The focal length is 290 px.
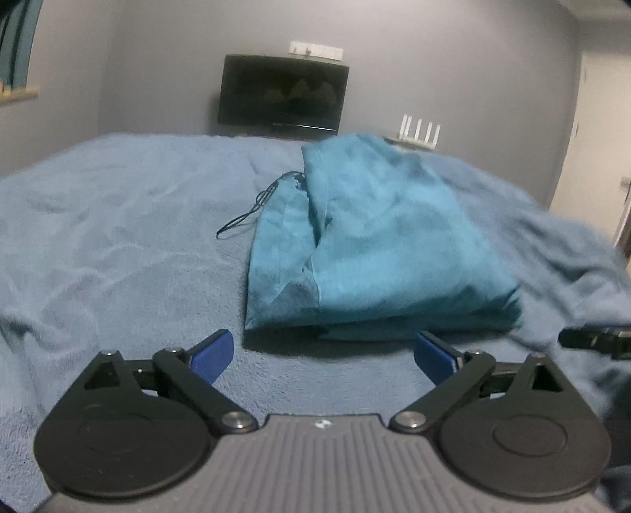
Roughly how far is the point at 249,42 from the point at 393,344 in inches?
83.14

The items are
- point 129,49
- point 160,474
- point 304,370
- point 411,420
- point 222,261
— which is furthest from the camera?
point 129,49

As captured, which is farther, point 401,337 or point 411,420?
point 401,337

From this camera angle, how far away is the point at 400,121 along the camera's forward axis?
5.999ft

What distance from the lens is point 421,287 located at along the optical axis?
24.7cm

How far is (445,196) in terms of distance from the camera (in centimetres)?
40.2

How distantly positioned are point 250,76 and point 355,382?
1887mm

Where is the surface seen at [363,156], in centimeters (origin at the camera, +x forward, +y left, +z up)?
(46.2, -7.4, 18.2)

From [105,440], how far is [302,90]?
6.383ft

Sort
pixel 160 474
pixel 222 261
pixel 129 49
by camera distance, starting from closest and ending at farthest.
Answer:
1. pixel 160 474
2. pixel 222 261
3. pixel 129 49

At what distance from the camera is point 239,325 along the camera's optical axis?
277 millimetres

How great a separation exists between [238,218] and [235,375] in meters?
0.25

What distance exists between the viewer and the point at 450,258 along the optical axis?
26.7 centimetres

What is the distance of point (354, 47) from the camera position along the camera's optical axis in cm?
157.8

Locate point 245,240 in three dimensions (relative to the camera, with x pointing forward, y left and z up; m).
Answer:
(0.393, 0.101, 0.033)

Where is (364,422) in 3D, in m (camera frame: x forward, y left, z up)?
(0.060, -0.010, -0.036)

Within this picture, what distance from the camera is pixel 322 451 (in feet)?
0.17

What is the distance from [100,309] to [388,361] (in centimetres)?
29.6

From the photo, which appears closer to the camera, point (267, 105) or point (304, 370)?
point (304, 370)

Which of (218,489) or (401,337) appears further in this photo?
(401,337)

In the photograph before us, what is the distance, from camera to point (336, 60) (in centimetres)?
164.5

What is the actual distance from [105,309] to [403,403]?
0.979 ft

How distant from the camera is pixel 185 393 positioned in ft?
0.23
